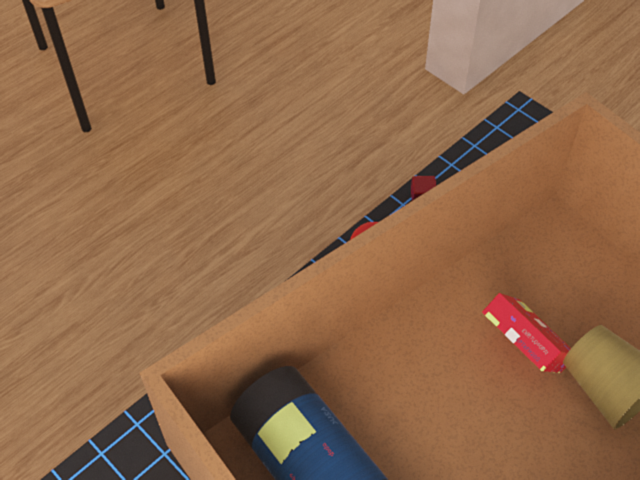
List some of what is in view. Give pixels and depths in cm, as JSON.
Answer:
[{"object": "box", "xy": [528, 332], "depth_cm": 94.9}]

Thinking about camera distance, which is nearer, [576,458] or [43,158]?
[576,458]

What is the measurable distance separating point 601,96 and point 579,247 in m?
1.53

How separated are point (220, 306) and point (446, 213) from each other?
120.4 cm

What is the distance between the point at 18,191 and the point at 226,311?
2.235 feet

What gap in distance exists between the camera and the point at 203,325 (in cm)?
207.1

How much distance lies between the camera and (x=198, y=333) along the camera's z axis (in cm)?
205.8

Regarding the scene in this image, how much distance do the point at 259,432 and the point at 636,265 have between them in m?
0.52

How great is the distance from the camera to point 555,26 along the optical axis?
8.770ft

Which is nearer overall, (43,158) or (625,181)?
(625,181)

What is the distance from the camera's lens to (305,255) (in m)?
2.19

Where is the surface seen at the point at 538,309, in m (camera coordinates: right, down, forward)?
(0.260, 0.083, 1.047)

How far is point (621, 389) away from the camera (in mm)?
905

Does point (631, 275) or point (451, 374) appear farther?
point (631, 275)

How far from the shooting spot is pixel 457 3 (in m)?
2.30

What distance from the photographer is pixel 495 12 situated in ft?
7.66

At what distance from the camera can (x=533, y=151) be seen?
1.01 meters

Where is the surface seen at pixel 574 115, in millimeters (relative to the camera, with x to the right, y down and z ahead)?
(294, -144, 1014)
